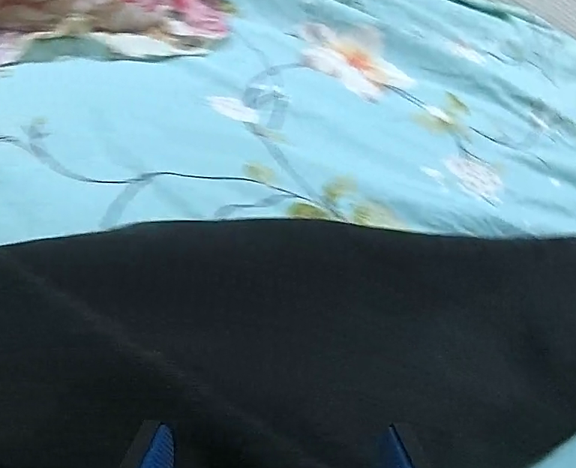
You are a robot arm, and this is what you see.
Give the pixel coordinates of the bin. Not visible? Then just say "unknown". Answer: unknown
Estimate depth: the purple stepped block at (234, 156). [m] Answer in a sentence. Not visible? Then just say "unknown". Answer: unknown
